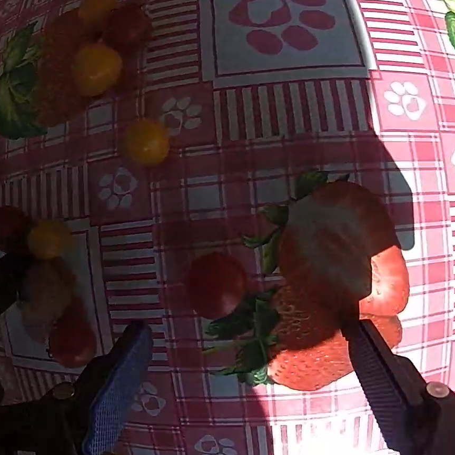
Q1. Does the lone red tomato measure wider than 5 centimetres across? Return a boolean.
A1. false

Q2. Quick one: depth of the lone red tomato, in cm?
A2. 11.2 centimetres

